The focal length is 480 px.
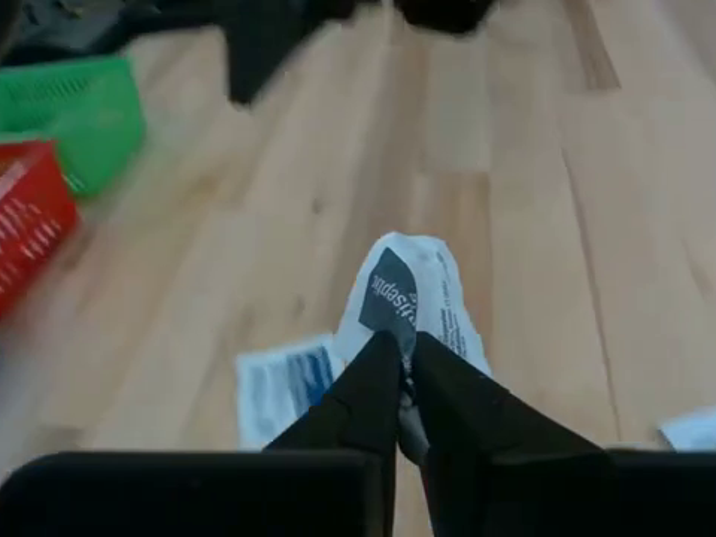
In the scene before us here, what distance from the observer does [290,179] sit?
320mm

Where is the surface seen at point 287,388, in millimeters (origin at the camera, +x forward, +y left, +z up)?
(214, 31, -53)

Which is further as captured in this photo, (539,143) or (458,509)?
(539,143)

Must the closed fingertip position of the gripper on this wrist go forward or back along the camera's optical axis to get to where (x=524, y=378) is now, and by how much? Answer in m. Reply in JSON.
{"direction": "forward", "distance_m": 0.088}

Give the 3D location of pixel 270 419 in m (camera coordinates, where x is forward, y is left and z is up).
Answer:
(0.206, 0.037, -0.065)

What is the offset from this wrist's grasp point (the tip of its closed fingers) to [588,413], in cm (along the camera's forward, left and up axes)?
(7.3, -7.7, -3.5)

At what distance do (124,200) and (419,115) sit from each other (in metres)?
0.218

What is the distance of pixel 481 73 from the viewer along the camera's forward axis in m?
0.367

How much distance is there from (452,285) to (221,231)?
21.0cm

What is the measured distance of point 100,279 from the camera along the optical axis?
289mm

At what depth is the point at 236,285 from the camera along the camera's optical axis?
26.4 cm

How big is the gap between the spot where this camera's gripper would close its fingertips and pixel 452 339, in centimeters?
1.2

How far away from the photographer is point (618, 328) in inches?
8.00

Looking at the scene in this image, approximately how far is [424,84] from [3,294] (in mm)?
315

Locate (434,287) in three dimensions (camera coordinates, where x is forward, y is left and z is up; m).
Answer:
(0.114, -0.018, -0.004)

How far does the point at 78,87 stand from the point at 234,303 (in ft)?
0.902

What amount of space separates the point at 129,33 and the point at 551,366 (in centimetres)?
59.6

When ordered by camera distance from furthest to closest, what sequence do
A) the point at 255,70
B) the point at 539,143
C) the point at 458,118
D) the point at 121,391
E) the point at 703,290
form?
1. the point at 458,118
2. the point at 539,143
3. the point at 121,391
4. the point at 703,290
5. the point at 255,70

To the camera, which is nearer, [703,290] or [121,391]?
[703,290]

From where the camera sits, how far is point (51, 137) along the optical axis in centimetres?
30.0

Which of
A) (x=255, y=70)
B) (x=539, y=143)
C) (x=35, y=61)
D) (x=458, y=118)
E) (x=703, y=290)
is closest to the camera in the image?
(x=255, y=70)

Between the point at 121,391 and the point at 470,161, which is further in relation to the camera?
the point at 470,161

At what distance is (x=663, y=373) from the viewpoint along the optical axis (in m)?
0.187

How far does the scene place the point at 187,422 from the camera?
0.697ft

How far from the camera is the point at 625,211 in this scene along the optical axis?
0.811 feet

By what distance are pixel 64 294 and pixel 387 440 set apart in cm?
28.7

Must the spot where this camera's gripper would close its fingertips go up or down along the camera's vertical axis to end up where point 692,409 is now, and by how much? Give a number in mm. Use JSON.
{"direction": "down", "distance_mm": 32}
